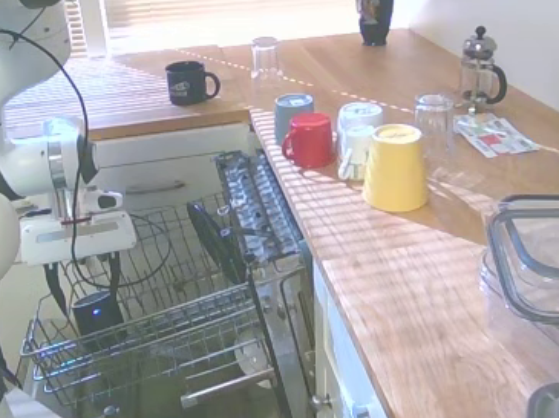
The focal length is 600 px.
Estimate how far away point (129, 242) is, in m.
1.097
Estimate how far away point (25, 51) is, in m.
0.813
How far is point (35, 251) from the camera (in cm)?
105.9
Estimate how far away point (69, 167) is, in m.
0.963
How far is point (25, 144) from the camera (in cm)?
96.6
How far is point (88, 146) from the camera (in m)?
0.993
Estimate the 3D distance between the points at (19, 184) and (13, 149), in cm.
5.7
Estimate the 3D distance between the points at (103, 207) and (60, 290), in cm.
16.8
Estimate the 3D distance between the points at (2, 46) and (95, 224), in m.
0.398
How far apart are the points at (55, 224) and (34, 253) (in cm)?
6.2
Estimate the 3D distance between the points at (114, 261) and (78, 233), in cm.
8.2
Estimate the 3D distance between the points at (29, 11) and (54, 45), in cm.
6.2
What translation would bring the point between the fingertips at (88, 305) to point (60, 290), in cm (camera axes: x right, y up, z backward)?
-4.3, 3.4, 2.1
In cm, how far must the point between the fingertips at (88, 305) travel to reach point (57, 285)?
6.8
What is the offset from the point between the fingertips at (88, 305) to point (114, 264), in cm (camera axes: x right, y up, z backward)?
4.7, 7.6, -0.2
